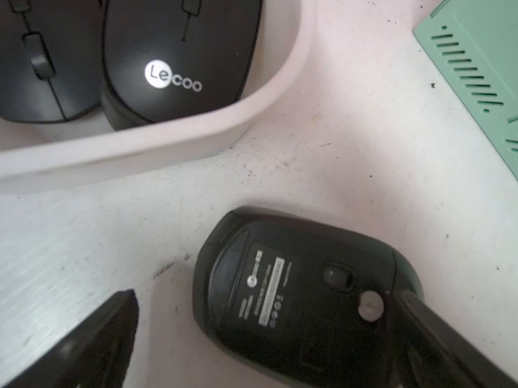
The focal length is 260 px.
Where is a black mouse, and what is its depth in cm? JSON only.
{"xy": [183, 6], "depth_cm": 9.9}
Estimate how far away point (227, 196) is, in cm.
13.1
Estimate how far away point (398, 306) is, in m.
0.092
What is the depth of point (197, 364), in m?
0.111
